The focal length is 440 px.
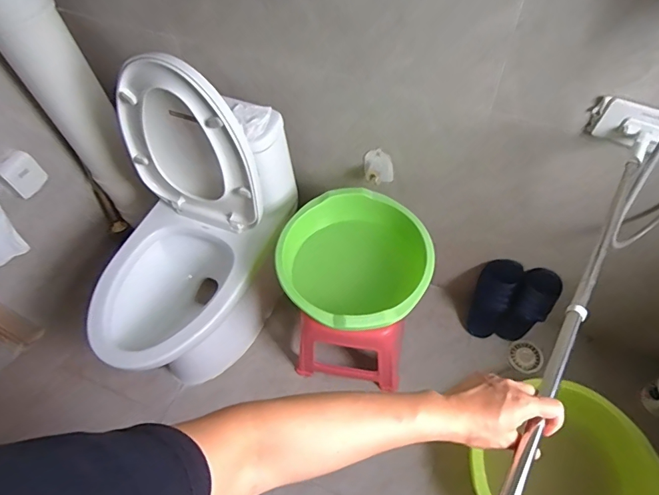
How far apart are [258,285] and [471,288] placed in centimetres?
67.9

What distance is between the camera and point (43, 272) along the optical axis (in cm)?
143.3

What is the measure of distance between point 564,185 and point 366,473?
948 mm

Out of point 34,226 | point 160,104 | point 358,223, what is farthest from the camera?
point 34,226

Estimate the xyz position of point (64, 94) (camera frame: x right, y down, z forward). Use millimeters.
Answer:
(-716, -415, 1255)

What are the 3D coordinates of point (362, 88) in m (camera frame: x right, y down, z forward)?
(0.078, -0.361, 1.013)

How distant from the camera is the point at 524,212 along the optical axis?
3.680 feet

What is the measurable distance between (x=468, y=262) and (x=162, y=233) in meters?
0.92

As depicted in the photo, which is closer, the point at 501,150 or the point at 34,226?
the point at 501,150

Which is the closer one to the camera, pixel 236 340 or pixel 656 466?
pixel 656 466

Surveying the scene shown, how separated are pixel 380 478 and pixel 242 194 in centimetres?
88.8

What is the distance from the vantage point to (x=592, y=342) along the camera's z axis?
1367 millimetres

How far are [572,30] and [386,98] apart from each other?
393mm

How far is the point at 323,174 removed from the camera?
4.259 ft

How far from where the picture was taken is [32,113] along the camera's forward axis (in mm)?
1261

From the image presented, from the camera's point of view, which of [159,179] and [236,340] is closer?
[159,179]

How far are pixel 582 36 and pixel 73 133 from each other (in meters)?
1.33

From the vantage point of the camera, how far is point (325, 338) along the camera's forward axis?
1189 millimetres

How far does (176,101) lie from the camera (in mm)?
1013

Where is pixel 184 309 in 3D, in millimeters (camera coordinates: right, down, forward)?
(-428, 185, 1326)

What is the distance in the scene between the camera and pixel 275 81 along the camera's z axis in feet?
3.71

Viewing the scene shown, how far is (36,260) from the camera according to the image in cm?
139.7

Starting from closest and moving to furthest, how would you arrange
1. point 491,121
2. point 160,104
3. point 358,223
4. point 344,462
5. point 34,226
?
point 344,462, point 491,121, point 160,104, point 358,223, point 34,226
